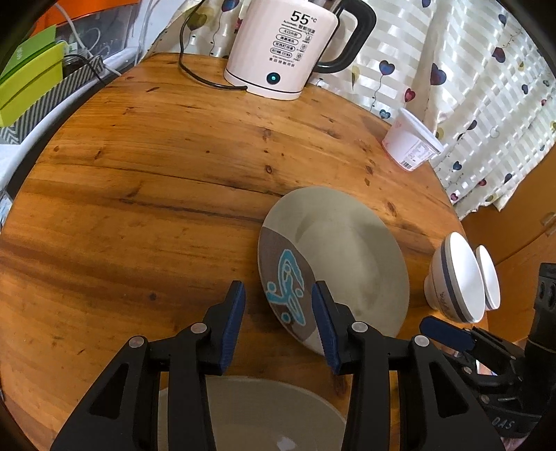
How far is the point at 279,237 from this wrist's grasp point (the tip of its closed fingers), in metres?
0.038

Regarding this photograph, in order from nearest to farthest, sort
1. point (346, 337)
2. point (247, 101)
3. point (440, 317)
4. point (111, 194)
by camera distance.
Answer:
1. point (346, 337)
2. point (111, 194)
3. point (440, 317)
4. point (247, 101)

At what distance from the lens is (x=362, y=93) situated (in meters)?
0.459

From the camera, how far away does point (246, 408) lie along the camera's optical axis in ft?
0.305

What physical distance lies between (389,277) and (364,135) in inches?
11.62

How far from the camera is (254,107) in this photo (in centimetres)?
25.9

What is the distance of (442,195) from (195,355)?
566 millimetres

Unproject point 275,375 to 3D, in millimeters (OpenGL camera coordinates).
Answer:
(-1, -95, -118)

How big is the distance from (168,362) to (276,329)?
0.277 feet

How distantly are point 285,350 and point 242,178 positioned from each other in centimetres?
14.6

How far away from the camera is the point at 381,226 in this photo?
196mm

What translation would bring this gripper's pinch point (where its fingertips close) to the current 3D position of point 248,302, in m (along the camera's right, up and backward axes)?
(-0.018, -0.013, -0.007)

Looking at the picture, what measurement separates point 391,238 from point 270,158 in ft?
0.491

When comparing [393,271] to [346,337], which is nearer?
[346,337]

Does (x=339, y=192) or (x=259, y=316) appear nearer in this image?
(x=259, y=316)

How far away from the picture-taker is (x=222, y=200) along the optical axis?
168mm

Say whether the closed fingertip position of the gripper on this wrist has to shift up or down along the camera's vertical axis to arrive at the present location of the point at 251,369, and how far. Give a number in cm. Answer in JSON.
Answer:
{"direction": "down", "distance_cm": 5.3}

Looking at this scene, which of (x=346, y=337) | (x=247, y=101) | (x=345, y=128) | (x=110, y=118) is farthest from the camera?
(x=345, y=128)

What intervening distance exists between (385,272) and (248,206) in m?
0.139

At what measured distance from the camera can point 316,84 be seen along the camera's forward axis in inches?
16.23

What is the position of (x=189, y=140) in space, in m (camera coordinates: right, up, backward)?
(-0.087, 0.092, -0.187)

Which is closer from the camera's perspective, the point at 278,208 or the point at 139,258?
the point at 139,258

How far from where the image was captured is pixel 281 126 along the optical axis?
255mm

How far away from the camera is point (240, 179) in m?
0.185

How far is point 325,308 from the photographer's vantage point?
0.302ft

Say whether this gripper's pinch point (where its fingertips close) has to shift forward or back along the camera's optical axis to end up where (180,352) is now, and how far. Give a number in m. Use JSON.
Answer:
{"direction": "back", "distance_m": 0.068}

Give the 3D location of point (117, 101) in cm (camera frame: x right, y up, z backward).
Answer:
(-20.9, 17.3, -18.1)
